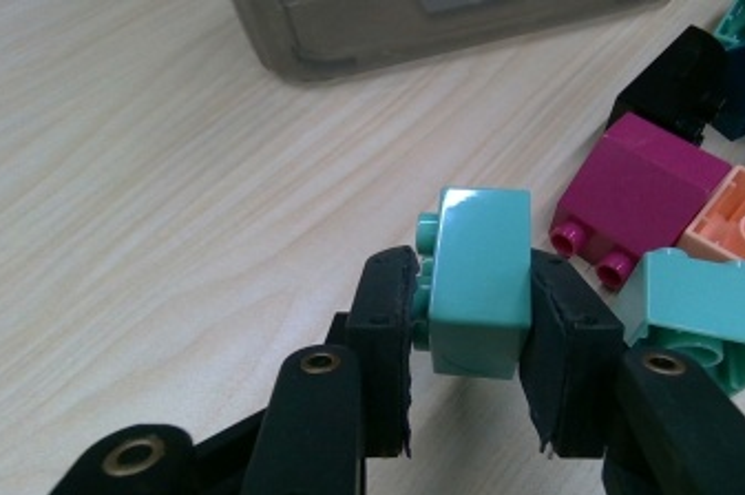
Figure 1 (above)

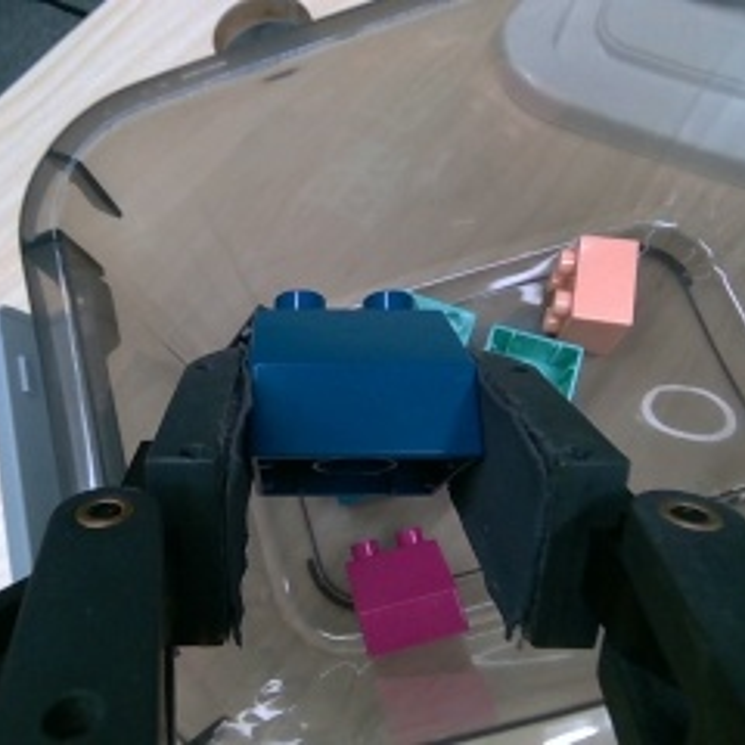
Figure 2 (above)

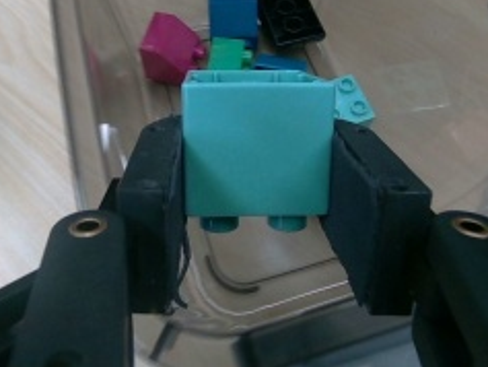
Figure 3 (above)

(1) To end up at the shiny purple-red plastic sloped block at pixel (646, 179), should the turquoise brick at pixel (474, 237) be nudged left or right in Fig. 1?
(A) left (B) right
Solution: B
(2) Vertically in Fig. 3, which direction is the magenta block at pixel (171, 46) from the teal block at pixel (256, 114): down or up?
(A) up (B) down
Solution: A
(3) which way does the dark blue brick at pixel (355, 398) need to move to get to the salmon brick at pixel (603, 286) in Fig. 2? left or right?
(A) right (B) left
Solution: A
